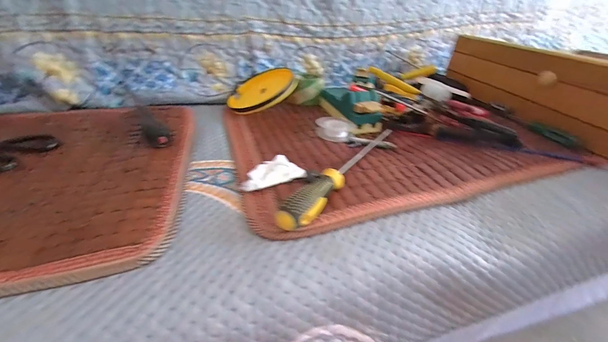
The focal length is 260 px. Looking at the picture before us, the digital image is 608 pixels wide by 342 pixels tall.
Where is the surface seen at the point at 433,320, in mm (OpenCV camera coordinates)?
(141, 162, 280)

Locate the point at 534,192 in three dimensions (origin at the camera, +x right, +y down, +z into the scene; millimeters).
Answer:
(293, 27, 327)

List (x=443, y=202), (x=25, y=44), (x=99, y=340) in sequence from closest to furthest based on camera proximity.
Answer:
(x=99, y=340)
(x=443, y=202)
(x=25, y=44)

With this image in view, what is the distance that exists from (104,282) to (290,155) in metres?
0.257

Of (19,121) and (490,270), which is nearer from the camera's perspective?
(490,270)

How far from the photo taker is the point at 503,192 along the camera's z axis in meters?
0.327

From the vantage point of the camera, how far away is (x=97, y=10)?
518 mm

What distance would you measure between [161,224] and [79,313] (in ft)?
0.293

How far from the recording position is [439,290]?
259 millimetres

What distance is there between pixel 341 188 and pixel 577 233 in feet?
0.922

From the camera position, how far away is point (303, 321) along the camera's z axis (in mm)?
214

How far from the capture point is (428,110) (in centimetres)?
48.7

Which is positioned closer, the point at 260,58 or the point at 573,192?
the point at 573,192

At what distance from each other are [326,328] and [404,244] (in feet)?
0.355

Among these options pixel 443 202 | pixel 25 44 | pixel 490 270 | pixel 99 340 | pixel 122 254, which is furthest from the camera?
pixel 25 44

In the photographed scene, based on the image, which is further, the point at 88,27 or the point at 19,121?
the point at 19,121

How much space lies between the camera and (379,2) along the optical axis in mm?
637

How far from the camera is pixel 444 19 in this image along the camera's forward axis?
2.286 feet

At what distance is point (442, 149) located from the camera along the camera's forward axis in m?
0.413

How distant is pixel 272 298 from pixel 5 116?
2.646ft

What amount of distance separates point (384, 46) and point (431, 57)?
0.531 feet

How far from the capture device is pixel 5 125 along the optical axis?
559 millimetres

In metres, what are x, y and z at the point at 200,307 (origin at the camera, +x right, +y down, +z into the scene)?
(-0.081, 0.107, 0.201)
